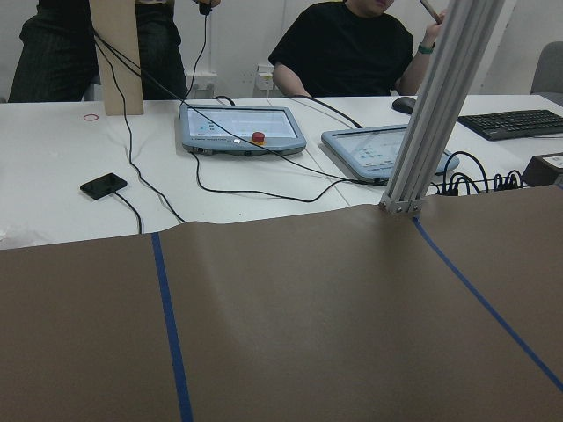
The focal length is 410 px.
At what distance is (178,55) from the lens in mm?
1337

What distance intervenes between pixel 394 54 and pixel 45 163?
1.348 metres

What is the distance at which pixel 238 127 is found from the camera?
1.015 meters

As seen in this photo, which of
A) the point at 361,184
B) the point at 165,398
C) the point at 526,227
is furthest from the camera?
the point at 361,184

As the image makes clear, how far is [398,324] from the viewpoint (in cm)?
49.4

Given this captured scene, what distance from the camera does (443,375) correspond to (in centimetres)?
44.6

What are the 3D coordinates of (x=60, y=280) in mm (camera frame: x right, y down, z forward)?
(-260, 80, 480)

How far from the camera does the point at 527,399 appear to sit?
0.436 m

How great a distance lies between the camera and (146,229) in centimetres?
72.6

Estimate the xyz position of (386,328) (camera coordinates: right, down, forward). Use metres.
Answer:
(0.125, 0.138, 0.488)

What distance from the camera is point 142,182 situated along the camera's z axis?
2.734 feet

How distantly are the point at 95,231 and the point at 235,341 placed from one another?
391 millimetres

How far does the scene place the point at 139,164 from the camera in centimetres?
88.0

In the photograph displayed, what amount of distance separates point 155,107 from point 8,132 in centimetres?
34.8

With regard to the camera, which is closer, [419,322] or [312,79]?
[419,322]

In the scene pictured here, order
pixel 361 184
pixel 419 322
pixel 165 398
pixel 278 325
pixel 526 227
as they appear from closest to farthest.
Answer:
pixel 165 398
pixel 278 325
pixel 419 322
pixel 526 227
pixel 361 184

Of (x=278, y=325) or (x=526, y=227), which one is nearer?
(x=278, y=325)

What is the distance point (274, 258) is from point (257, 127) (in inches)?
21.69

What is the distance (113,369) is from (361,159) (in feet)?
2.386

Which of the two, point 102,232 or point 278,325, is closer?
point 278,325

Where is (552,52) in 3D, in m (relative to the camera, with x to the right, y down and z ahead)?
(1.323, -0.783, 1.978)

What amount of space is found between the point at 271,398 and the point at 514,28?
2434 mm

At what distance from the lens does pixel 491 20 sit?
0.506 m
